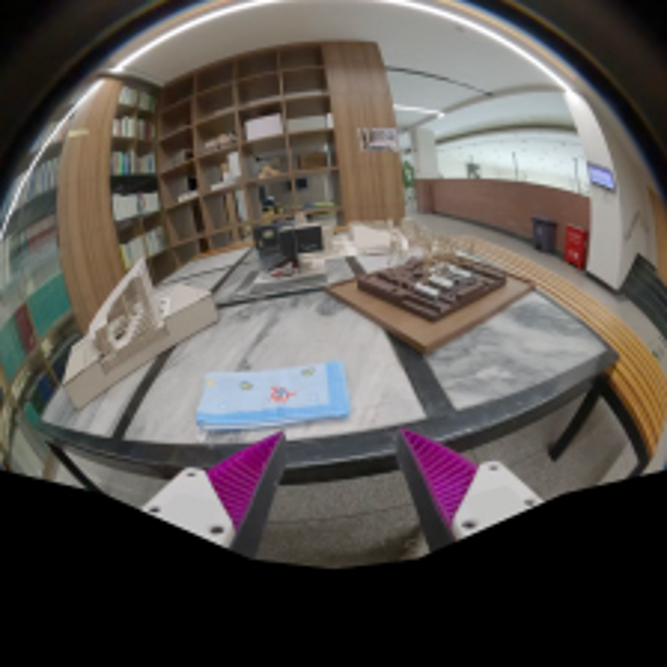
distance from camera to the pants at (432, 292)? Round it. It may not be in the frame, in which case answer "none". none
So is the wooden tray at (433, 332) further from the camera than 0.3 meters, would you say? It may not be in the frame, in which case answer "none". Yes
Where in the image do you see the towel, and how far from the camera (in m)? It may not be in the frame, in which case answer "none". (275, 394), 0.41 meters
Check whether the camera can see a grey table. Yes
